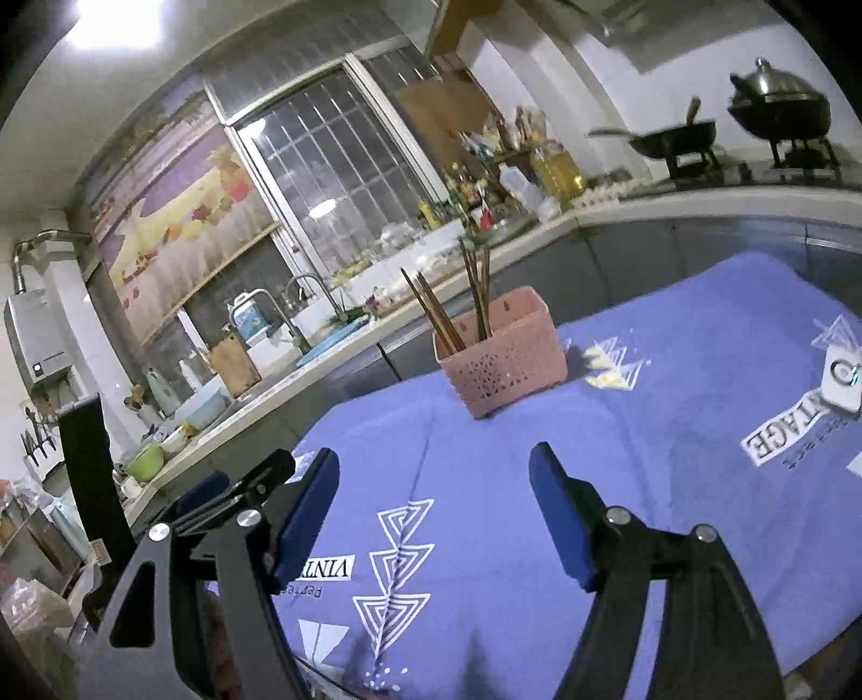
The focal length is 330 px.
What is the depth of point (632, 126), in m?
0.88
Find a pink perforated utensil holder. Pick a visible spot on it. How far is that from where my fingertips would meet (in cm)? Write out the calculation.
Where the fingertips would meet: at (436, 460), depth ≈ 12.9 cm
Pink perforated utensil holder: at (522, 358), depth ≈ 43.1 cm
Ahead = object depth - fingertip depth = 43.1 - 12.9 = 30.2 cm
Right of the fingertips ≈ 11.7 cm
Down from the fingertips ≈ -5.1 cm
Total distance = √(ahead² + right² + down²) = √(30.2² + 11.7² + (-5.1)²) = 32.8 cm
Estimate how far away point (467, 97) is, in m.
1.28
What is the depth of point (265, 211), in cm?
129.3
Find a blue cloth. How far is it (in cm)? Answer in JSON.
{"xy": [480, 616], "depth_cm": 22.2}
